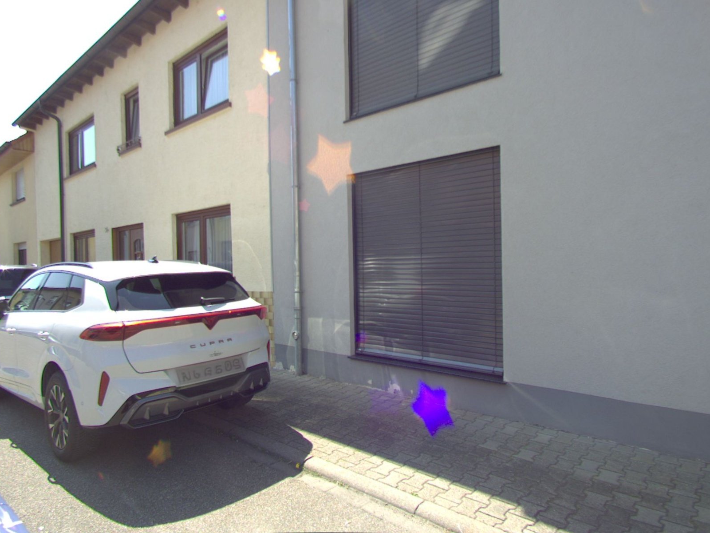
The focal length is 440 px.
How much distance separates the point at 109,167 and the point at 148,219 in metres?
2.49

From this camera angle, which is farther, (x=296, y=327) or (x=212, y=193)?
(x=212, y=193)

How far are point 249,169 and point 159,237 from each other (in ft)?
10.2

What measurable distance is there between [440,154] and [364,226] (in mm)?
1313

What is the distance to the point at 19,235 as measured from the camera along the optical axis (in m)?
15.9

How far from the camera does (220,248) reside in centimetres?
820

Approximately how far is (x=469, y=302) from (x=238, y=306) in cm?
233

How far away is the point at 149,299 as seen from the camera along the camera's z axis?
3416 mm

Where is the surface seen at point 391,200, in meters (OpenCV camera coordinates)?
(0.42, -0.75, 5.16)

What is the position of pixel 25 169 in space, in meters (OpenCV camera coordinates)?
(-11.78, -3.36, 15.19)

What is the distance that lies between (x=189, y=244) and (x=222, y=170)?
2419 millimetres

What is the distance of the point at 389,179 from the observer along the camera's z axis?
17.2 ft

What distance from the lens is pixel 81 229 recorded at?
457 inches

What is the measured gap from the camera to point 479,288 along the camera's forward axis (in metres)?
4.53

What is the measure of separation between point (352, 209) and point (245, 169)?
224 cm

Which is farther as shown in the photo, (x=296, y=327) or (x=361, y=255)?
(x=296, y=327)

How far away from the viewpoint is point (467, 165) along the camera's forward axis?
459 cm

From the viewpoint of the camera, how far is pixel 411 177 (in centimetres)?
504

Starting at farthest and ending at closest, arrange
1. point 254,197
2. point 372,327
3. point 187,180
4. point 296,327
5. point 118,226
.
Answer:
point 118,226 > point 187,180 > point 254,197 > point 296,327 > point 372,327

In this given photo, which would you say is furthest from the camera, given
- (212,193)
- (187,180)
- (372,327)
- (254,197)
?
(187,180)

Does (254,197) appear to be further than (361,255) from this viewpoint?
Yes

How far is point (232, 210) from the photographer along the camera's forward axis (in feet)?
23.0

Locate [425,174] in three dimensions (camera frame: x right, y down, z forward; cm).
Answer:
(78, -99, 493)
